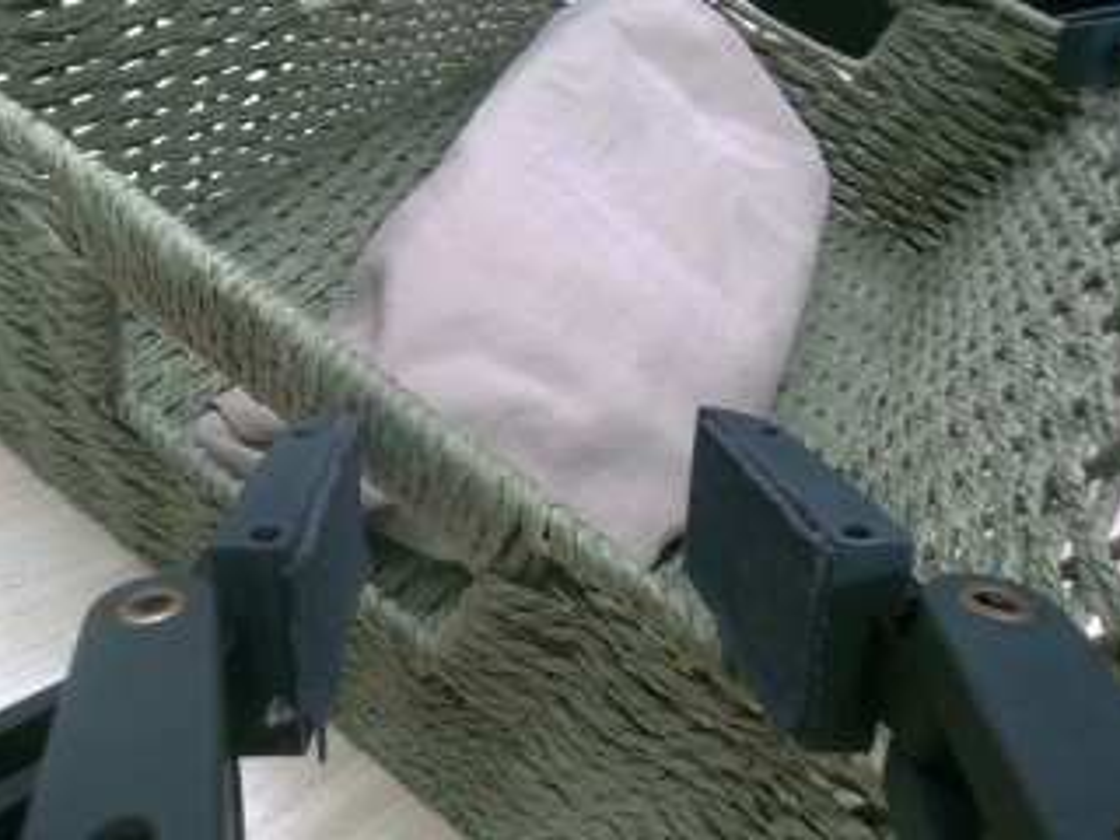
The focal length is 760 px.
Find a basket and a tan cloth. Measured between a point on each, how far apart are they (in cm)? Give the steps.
Basket: pixel (222, 155), depth ≈ 26.9 cm
Tan cloth: pixel (575, 288), depth ≈ 22.9 cm
Gap across the image ≈ 13.1 cm
Depth gap = 26.9 - 22.9 = 4.0 cm
Distance = sqrt(gap across the image^2 + depth gap^2) = sqrt(13.1^2 + 4.0^2) = 13.7 cm
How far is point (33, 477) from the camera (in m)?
0.20
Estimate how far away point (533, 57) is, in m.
0.29
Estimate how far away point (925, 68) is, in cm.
35.3
